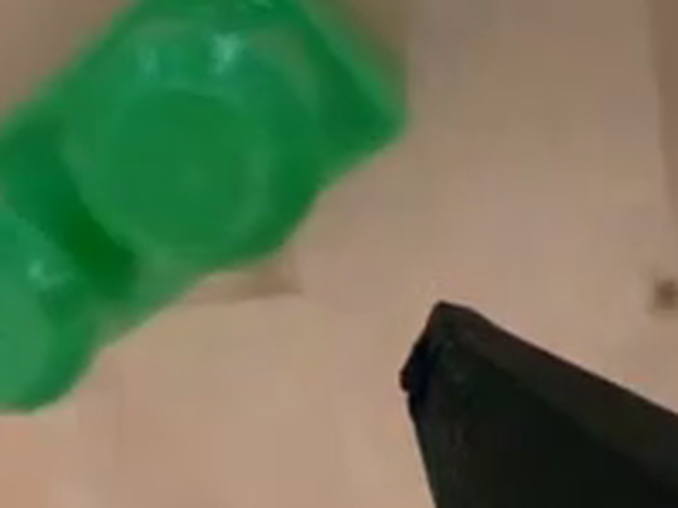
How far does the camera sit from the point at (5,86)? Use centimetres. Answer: 14.5 centimetres.
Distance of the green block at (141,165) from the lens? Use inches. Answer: 4.3 inches.
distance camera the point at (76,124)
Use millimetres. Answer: 112 millimetres.
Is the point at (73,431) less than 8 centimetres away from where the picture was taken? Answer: No.
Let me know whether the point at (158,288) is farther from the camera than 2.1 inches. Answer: Yes.
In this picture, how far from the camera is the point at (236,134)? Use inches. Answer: 4.2 inches.
